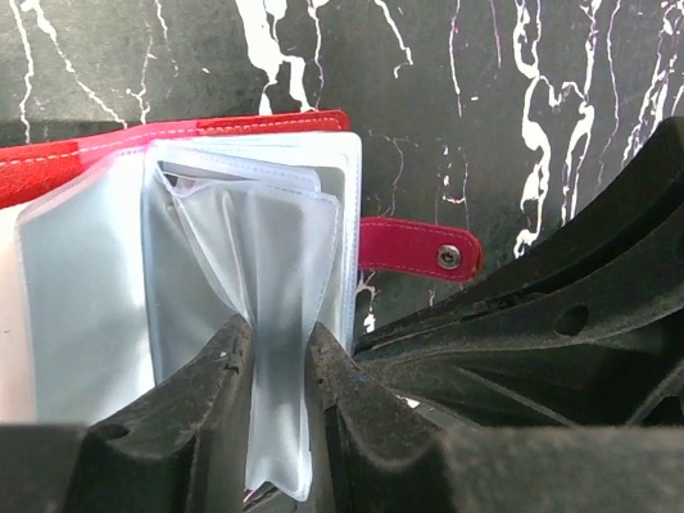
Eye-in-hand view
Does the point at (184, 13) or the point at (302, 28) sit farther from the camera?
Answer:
point at (302, 28)
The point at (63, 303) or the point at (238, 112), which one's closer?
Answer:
point at (63, 303)
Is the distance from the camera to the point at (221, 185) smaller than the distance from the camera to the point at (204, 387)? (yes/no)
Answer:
No.
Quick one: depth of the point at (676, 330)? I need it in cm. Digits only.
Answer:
13.5
